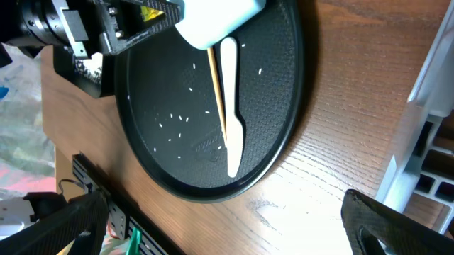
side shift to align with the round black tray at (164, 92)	left: 98 mm
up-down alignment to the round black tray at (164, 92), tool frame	down: 33 mm
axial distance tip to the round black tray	286 mm
